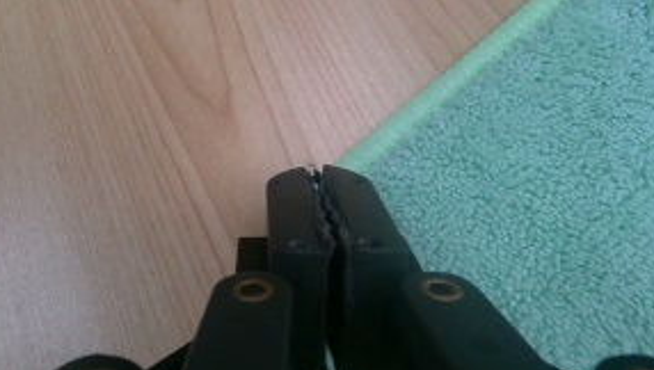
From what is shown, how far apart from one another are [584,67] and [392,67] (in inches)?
1.92

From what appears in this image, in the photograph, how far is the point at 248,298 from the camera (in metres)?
0.07

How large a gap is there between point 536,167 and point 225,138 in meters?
0.07

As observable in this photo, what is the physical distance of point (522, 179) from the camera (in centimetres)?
12.3

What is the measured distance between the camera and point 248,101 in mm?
126

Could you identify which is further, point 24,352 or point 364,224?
point 24,352

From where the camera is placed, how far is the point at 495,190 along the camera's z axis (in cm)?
12.2

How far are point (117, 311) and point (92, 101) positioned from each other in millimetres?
55

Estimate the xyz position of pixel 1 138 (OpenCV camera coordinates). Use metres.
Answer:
(-0.084, -0.012, 0.119)

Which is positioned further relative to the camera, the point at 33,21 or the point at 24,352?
the point at 33,21

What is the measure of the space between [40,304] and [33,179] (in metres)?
0.03

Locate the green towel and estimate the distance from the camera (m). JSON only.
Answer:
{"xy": [588, 181], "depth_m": 0.124}

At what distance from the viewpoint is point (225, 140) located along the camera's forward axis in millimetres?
122

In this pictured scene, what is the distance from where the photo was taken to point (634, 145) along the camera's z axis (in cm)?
12.8

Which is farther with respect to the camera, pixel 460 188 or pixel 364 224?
pixel 460 188

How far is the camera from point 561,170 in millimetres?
124

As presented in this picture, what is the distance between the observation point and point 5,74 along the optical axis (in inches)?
4.93

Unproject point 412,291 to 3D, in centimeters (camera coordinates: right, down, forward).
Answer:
(1.2, 1.5, 7.2)
